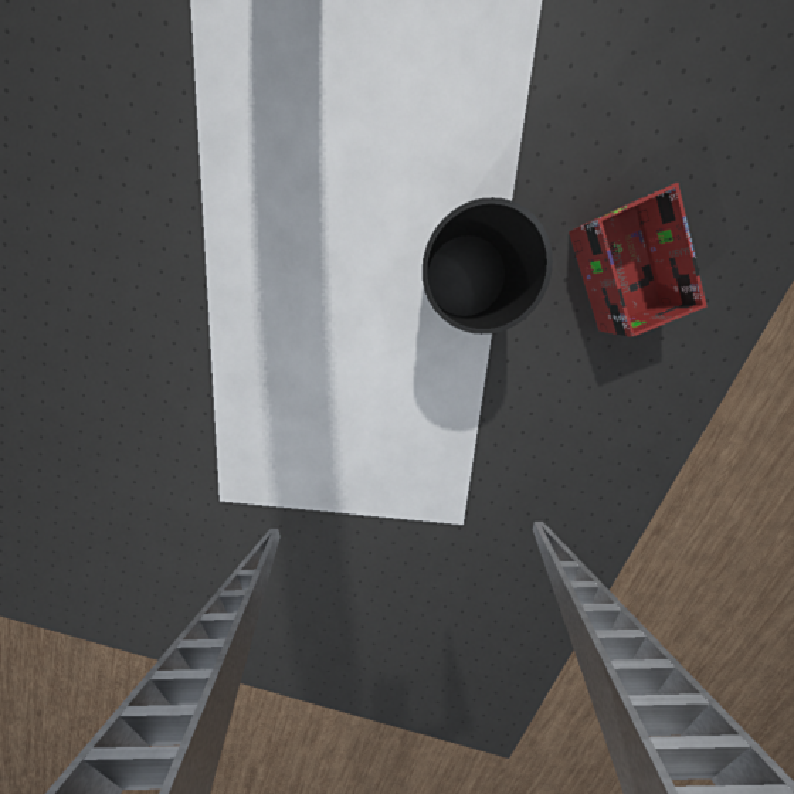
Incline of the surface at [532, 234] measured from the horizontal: 88 deg
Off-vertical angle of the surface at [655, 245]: 0 deg
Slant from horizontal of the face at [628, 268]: 0 deg
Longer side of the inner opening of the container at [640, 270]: 9.5 cm
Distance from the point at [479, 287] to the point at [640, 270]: 15.0 cm
